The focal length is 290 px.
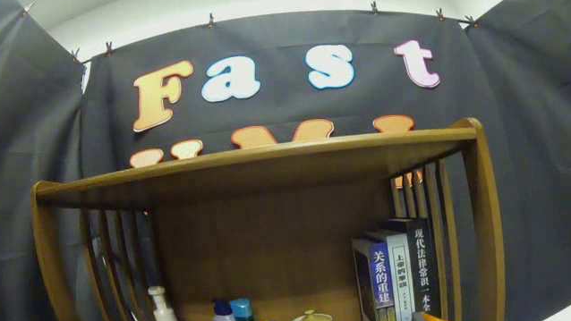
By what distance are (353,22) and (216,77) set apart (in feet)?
2.782

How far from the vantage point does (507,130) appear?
126.7cm

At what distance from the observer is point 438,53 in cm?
145.9

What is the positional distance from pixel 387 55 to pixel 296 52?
0.477 meters

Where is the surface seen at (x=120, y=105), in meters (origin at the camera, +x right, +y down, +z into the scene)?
(-0.828, -0.344, 1.274)

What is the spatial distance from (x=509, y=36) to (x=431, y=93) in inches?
31.61

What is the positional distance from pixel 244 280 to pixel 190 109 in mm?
960

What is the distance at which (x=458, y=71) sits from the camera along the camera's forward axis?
1.417 metres

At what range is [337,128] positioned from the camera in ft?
4.227

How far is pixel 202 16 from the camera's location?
5.204 ft

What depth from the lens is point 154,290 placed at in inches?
18.66

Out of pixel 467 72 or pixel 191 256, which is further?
pixel 467 72

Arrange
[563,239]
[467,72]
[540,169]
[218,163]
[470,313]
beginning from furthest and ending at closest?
[467,72]
[540,169]
[563,239]
[470,313]
[218,163]

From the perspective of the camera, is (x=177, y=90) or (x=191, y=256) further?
(x=177, y=90)

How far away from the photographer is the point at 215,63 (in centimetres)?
135.2

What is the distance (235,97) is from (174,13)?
0.992 meters

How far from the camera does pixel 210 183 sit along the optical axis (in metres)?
0.402

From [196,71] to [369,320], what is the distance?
135.5 cm

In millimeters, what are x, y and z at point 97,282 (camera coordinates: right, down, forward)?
(-301, 190, 343)

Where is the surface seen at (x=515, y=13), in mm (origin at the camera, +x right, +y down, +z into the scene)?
(1321, -1167, 1178)

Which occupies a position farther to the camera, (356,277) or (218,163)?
(356,277)

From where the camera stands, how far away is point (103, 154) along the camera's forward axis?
3.853 ft

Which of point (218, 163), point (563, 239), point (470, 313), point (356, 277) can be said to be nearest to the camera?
point (218, 163)
